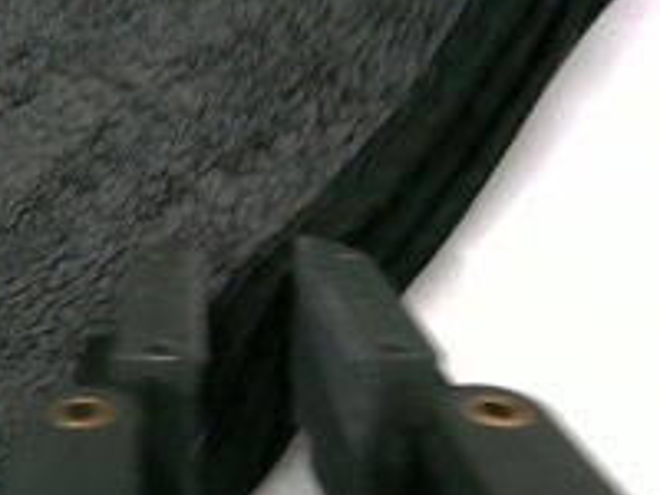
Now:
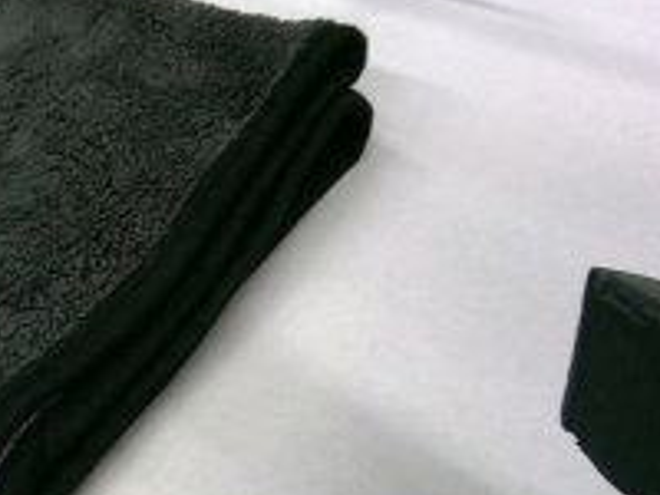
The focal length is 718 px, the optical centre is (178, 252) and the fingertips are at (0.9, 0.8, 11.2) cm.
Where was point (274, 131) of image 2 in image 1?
out of view
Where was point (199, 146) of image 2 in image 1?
out of view
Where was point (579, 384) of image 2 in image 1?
out of view
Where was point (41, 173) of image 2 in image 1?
[234, 0]
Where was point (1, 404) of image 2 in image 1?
[242, 291]
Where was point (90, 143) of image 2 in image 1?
out of view
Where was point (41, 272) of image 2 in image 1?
[259, 125]
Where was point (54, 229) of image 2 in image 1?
[268, 70]
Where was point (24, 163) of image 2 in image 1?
out of view
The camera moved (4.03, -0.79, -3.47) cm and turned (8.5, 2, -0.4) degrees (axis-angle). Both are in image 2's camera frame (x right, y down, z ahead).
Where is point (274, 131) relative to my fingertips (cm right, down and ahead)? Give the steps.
Match in image 1: out of view, so can't triangulate
Estimated depth ≈ 16.9 cm
Right of the camera = (x − centre x) × depth ÷ focal length = (274 − 178) × 16.9 ÷ 718 = 2.3 cm
Down from the camera = (y − centre y) × depth ÷ focal length = (131 − 252) × 16.9 ÷ 718 = -2.8 cm
From the fingertips = (right, down, depth) − fingertips = (2.3, -2.8, 16.9) − (0.9, 0.8, 11.2) = (1.4, -3.6, 5.7) cm
Between the fingers? no
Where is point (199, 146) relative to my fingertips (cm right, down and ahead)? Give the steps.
Match in image 1: out of view, so can't triangulate
Estimated depth ≈ 17.7 cm
Right of the camera = (x − centre x) × depth ÷ focal length = (199 − 178) × 17.7 ÷ 718 = 0.5 cm
Down from the camera = (y − centre y) × depth ÷ focal length = (146 − 252) × 17.7 ÷ 718 = -2.6 cm
From the fingertips = (right, down, depth) − fingertips = (0.5, -2.6, 17.7) − (0.9, 0.8, 11.2) = (-0.4, -3.4, 6.5) cm
Between the fingers? no
